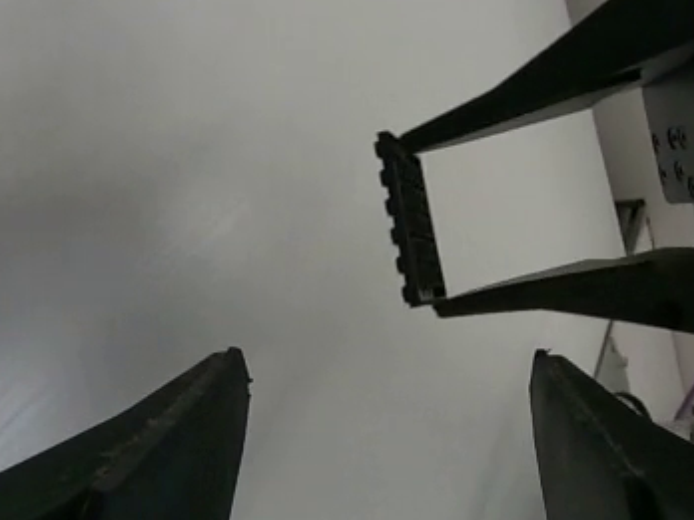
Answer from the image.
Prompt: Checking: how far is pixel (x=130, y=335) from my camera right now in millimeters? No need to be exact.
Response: 257 millimeters.

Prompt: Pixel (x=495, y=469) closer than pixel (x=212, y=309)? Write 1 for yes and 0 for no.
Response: 0

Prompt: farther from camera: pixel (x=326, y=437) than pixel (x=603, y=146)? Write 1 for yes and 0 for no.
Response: 0

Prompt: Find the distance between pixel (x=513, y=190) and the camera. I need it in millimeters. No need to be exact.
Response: 539 millimeters.

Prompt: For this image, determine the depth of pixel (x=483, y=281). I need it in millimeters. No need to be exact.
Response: 487 millimeters.

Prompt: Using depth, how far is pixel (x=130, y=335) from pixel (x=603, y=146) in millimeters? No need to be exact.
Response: 687 millimeters.

